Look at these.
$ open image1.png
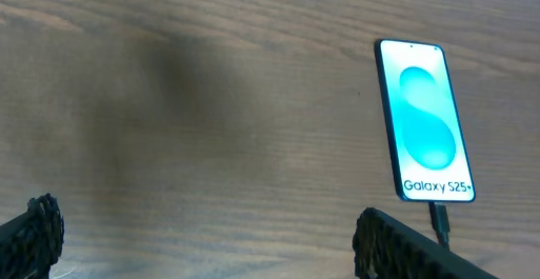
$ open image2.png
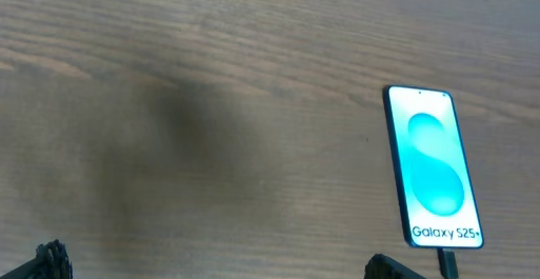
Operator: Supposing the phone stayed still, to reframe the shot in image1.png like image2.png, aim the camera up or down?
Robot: up
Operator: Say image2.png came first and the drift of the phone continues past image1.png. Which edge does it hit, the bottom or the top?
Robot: the top
